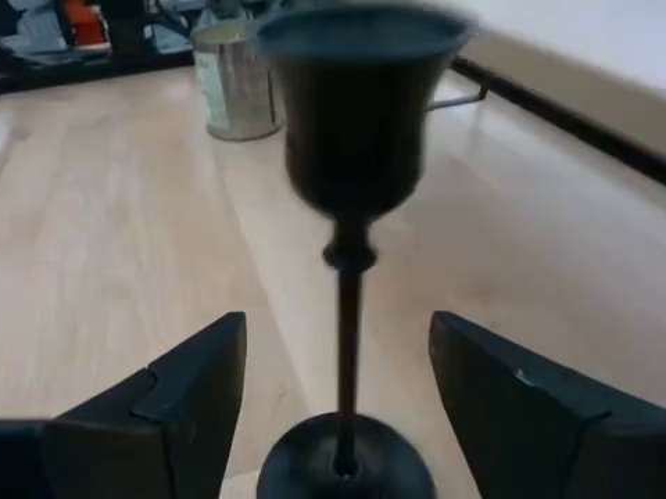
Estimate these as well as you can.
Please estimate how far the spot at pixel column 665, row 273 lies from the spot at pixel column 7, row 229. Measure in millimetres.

434 mm.

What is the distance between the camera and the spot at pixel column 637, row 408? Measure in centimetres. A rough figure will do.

7 cm.

